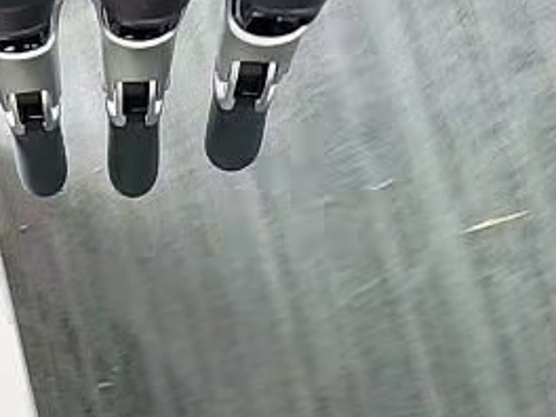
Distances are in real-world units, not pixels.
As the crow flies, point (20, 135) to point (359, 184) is 54.4 centimetres.
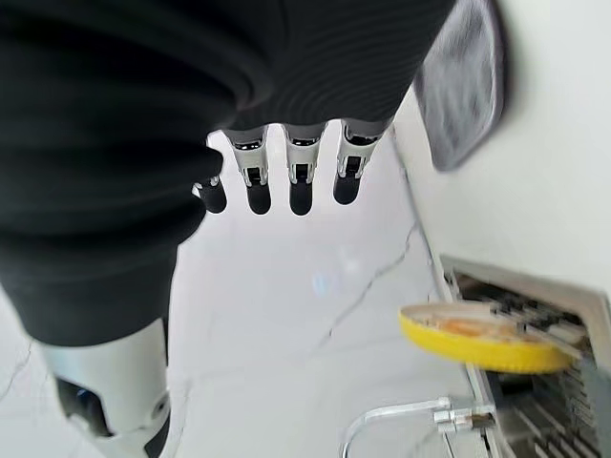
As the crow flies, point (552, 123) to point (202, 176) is 24.1 centimetres.
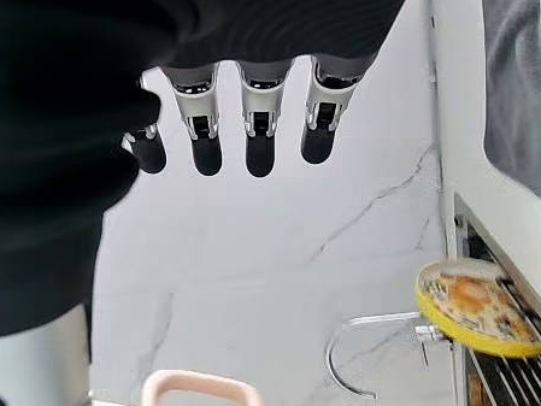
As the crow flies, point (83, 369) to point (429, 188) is 80.3 centimetres.
